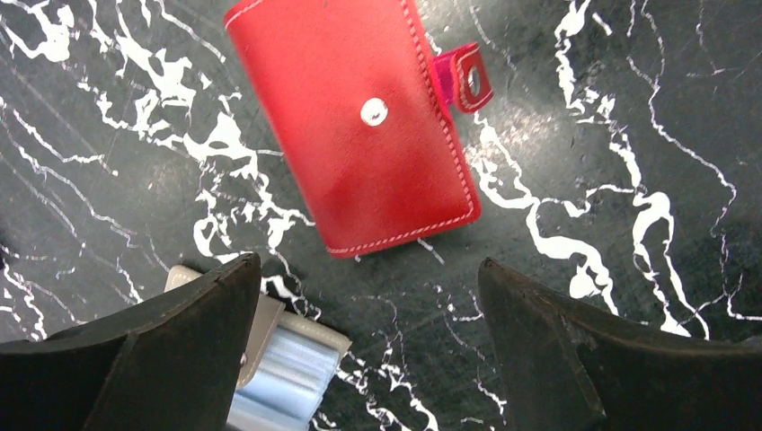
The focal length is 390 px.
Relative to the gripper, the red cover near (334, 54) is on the left.
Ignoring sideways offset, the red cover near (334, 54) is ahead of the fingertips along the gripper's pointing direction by 2.0 in.
